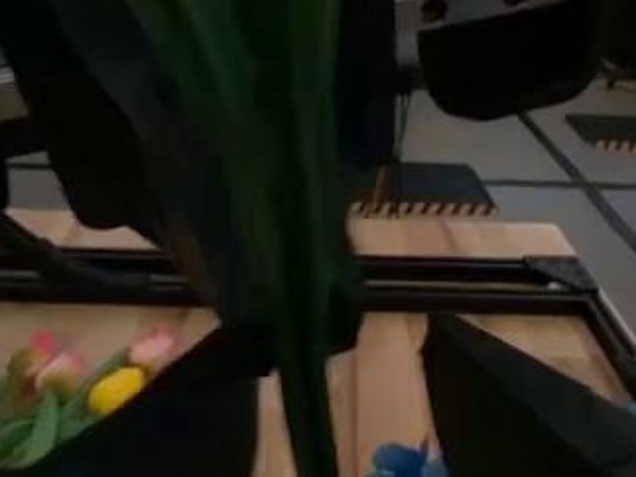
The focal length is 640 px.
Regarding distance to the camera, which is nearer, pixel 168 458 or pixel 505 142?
pixel 168 458

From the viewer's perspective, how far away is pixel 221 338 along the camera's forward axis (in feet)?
0.304

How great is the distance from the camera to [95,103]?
0.106 meters

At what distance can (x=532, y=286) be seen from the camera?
2.136 feet

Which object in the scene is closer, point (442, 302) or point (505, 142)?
point (442, 302)

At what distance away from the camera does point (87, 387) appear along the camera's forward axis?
1.600ft

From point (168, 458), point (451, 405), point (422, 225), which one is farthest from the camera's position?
point (422, 225)

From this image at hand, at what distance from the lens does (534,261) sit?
67.4 cm

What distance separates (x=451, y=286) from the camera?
25.42 inches

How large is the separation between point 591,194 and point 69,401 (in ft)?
8.406

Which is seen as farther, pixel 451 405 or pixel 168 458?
pixel 451 405

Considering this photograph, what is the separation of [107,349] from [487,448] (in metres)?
0.523

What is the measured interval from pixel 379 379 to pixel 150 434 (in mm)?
499

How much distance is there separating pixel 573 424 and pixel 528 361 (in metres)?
0.018

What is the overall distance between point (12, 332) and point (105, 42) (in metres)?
0.541

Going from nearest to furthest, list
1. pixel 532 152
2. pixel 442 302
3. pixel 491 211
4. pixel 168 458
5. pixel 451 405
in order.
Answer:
pixel 168 458
pixel 451 405
pixel 442 302
pixel 491 211
pixel 532 152

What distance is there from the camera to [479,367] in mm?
84

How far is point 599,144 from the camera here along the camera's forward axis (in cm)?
310.3

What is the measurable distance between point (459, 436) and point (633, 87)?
167.28 inches

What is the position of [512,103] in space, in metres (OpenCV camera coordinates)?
(0.049, -0.034, 0.162)

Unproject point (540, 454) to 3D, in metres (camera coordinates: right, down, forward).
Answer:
(0.024, 0.023, 0.069)

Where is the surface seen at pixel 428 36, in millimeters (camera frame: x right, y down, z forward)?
(28, -52, 164)

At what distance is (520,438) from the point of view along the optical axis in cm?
7.3
